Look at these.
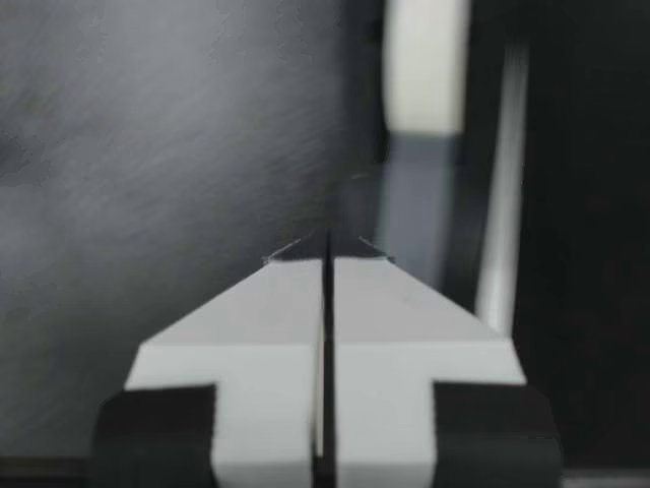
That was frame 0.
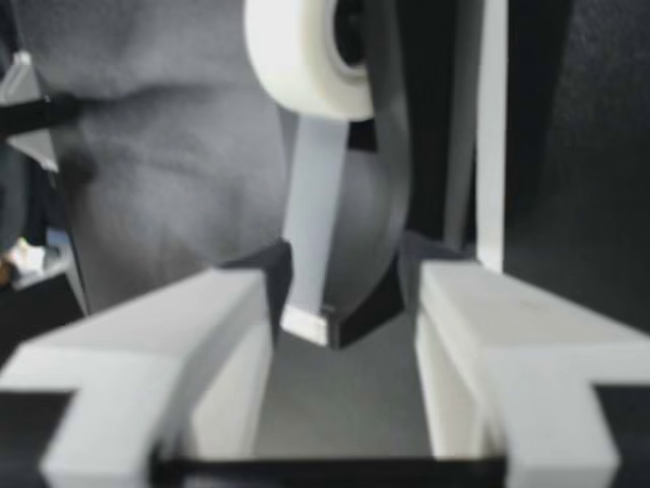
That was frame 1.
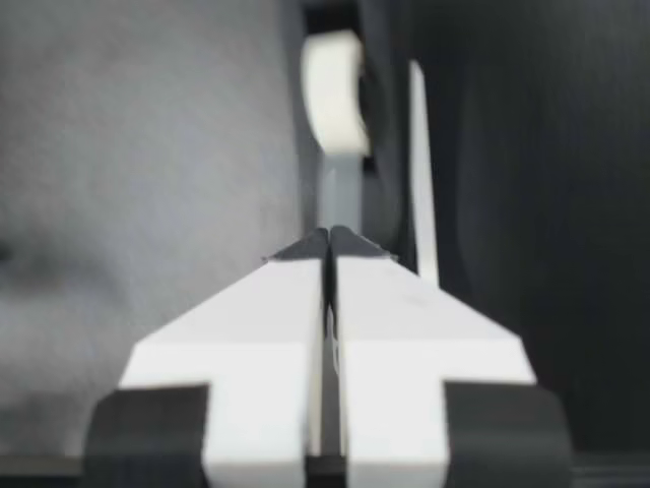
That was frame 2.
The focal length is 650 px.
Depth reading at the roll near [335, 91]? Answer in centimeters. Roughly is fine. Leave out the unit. 29
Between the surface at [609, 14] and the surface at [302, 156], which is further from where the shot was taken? surface at [302, 156]
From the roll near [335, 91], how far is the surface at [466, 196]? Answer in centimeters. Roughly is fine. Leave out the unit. 9
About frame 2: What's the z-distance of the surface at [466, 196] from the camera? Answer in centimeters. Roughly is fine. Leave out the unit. 33
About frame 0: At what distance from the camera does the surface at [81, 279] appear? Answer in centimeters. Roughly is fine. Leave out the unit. 30
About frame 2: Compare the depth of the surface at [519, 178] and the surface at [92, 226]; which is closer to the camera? surface at [519, 178]
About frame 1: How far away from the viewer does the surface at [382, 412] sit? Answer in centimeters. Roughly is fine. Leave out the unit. 29
